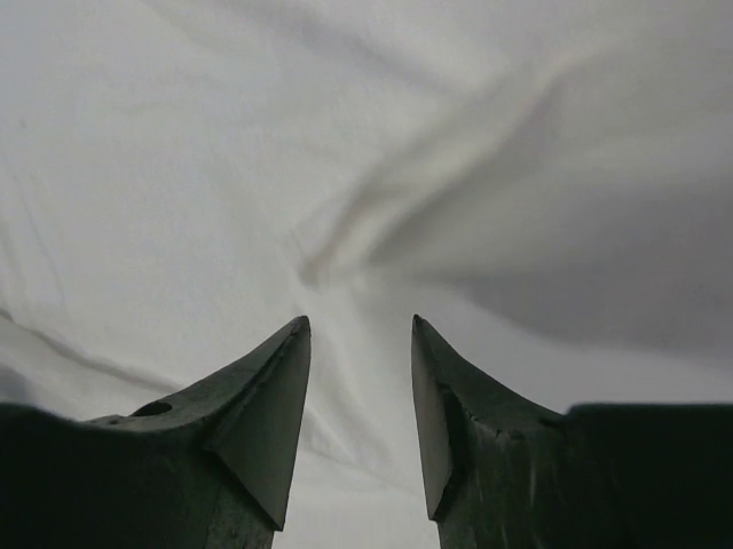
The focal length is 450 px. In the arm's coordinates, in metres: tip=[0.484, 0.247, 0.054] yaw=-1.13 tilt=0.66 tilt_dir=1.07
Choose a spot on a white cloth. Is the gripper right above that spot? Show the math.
White cloth: pixel (189, 142)
Where the gripper would land: (397, 292)
Error right in the picture ≈ -0.094 m
Error up in the picture ≈ 0.056 m
Picture right, in the arm's axes = (cos(yaw), sin(yaw)) = (cos(-1.13), sin(-1.13)) = (0.427, -0.904)
Picture up, in the arm's axes = (-sin(yaw), cos(yaw)) = (0.904, 0.427)
Move = error right × picture right + error up × picture up = -0.094 × (0.427, -0.904) + 0.056 × (0.904, 0.427) = (0.010, 0.109) m
New position = tip + move = (0.484, 0.247) + (0.010, 0.109) = (0.494, 0.356) m
Distance to move = √(0.010² + 0.109²) = 0.109 m
Lined up (within 0.02 m)? 0.109 ≥ 0.02, so no
